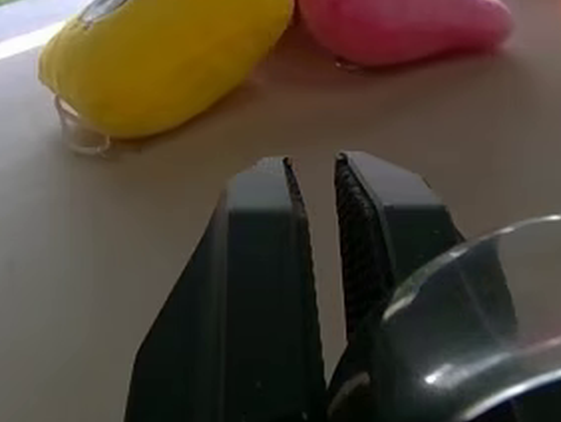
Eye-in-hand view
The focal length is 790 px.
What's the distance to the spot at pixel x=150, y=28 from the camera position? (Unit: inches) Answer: 10.3 in
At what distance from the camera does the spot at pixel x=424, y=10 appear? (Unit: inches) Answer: 11.4 in
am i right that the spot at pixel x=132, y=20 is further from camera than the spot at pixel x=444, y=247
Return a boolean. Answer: True
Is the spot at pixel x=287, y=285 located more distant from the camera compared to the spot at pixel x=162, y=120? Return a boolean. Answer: False
